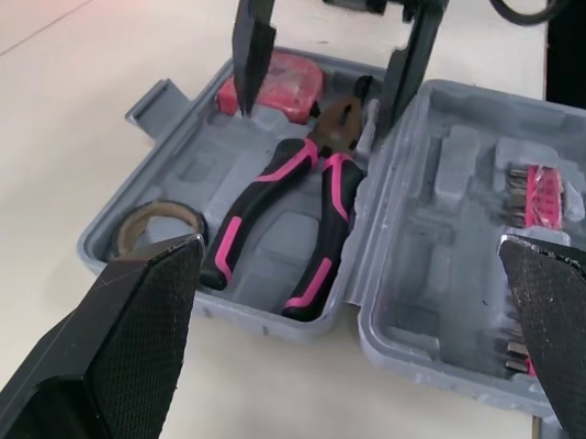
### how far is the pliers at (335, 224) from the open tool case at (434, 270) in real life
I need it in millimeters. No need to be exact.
52 mm

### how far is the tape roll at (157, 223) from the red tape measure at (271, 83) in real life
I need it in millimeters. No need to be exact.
119 mm

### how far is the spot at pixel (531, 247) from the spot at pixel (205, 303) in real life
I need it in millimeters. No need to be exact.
127 mm

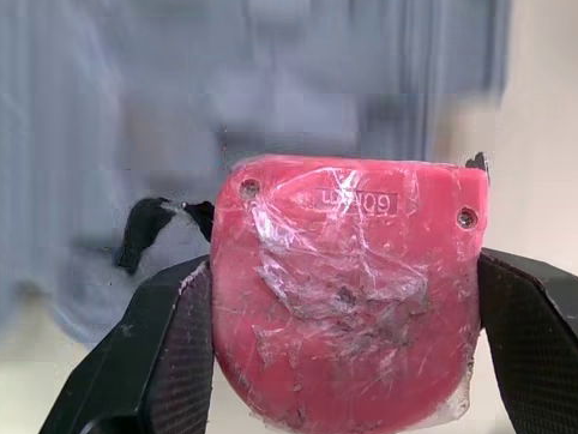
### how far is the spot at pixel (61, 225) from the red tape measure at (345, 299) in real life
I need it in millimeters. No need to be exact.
99 mm

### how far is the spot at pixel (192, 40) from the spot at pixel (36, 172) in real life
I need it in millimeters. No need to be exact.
67 mm

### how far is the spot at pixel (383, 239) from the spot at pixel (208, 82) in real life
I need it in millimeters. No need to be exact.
97 mm

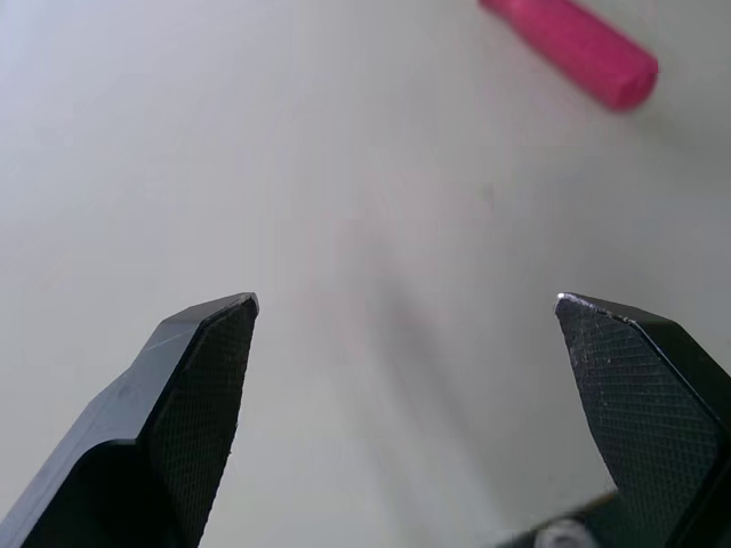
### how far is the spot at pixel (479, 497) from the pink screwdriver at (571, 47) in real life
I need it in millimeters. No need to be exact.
170 mm

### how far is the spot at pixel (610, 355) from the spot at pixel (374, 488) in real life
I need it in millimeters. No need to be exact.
98 mm

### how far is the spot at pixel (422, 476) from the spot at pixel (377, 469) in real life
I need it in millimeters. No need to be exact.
15 mm

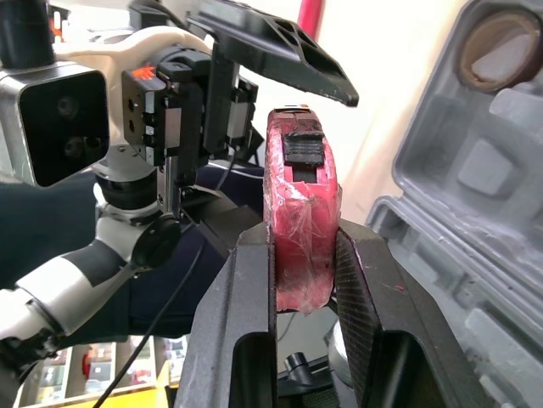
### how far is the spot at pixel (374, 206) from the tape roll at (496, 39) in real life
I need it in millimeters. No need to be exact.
123 mm

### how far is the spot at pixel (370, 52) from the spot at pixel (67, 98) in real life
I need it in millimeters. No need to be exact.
248 mm

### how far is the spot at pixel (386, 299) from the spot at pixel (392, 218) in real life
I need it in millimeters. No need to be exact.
193 mm

